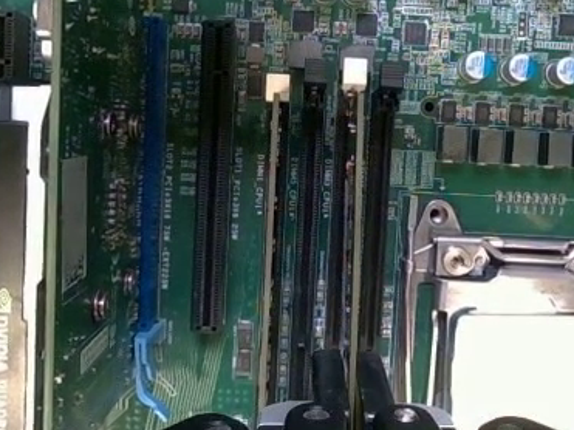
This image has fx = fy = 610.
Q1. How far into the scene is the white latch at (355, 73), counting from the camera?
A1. 0.161 meters, roughly.

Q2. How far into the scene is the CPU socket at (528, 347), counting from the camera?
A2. 0.181 meters, roughly.

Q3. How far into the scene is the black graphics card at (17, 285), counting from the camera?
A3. 0.116 meters, roughly.

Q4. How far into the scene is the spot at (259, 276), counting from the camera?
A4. 0.187 meters, roughly.

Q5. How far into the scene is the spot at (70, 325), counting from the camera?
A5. 0.124 meters, roughly.

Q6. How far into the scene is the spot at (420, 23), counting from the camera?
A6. 0.177 meters, roughly.

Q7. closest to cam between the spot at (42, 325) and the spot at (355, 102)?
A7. The spot at (42, 325).

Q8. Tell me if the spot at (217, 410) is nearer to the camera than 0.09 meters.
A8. no

